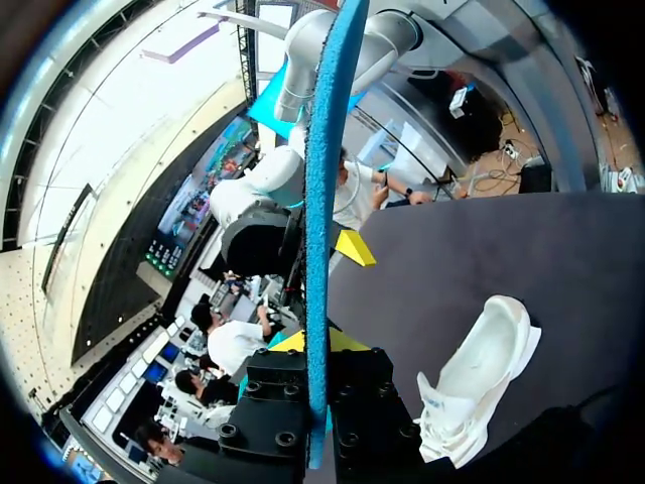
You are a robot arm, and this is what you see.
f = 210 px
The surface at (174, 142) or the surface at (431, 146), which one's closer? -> That would be the surface at (431, 146).
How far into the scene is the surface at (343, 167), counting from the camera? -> 3.8 feet or so.
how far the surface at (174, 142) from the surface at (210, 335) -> Somewhere around 16.6 feet.
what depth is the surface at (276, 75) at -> Estimated at 3.9 feet.
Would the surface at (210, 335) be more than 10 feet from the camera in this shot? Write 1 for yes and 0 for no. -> 0
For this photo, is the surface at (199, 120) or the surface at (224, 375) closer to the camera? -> The surface at (224, 375) is nearer the lens.
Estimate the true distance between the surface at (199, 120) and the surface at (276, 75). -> Roughly 15.2 feet in a straight line.
